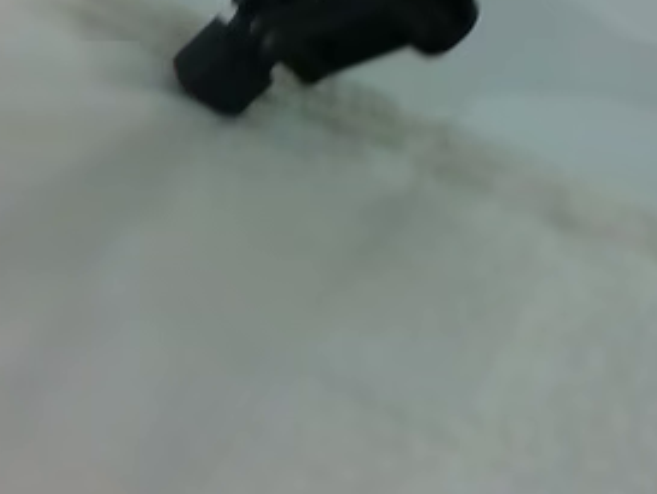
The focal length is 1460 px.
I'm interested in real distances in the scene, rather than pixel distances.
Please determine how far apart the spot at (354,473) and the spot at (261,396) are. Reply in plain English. 1.0 in or so.
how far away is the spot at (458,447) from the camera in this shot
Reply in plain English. Its depth is about 11.9 in.
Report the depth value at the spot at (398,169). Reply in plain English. It's roughly 15.6 in from the lens.
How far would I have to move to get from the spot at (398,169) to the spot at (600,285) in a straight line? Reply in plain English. About 2.5 in apart.
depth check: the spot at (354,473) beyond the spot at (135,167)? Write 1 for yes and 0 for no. 0
